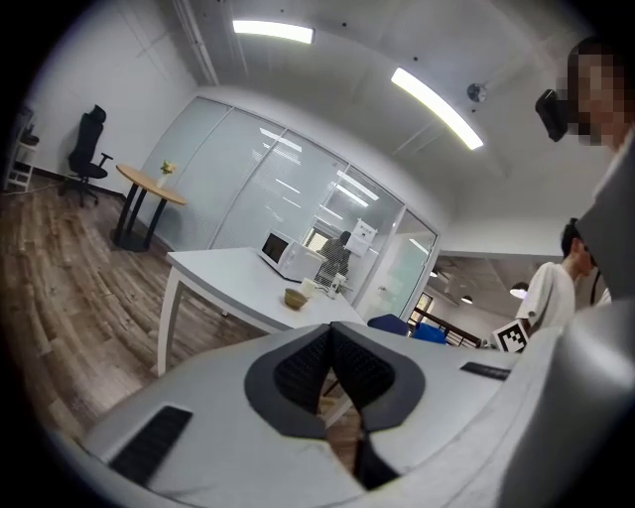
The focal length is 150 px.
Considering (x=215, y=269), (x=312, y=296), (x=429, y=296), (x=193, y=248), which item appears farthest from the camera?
(x=429, y=296)

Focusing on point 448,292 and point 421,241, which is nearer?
point 421,241

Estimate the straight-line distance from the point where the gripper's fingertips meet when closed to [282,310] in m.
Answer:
0.489

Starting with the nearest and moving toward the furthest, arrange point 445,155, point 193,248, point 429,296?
point 193,248 < point 445,155 < point 429,296

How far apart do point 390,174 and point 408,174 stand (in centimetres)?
38.4

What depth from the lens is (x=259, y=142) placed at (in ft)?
5.694

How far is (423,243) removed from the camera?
2.369 metres

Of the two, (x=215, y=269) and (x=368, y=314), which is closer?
(x=215, y=269)

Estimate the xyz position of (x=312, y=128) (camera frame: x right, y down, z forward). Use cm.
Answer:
(-20.2, -181.6, 185.4)

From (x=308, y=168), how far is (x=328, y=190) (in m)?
0.421

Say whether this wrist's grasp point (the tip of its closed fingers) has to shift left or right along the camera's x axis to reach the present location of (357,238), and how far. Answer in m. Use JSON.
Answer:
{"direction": "right", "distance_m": 0.441}

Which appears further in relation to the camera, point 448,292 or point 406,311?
point 448,292

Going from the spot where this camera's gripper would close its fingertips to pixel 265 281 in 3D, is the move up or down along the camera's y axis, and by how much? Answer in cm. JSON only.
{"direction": "down", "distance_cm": 10.3}

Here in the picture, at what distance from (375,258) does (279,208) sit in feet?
5.002

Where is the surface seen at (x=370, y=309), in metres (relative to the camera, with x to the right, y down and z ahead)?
(0.712, 0.930, 2.228)

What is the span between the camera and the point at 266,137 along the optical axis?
1749 millimetres

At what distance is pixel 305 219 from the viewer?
1918mm

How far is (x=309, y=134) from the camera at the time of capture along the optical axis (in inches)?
72.99

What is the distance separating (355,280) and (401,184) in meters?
1.718

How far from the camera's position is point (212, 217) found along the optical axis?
168.1 centimetres

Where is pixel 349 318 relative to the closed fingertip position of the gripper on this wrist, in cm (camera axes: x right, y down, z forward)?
(13.3, 34.9, 71.6)

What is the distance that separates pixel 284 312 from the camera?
524 millimetres

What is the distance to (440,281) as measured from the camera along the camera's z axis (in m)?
3.509

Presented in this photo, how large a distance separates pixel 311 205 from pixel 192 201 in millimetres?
1664

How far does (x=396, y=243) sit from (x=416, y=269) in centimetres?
64.5

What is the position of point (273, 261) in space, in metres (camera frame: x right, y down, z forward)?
(-0.371, 0.078, 1.025)

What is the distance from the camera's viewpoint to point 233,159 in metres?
1.685
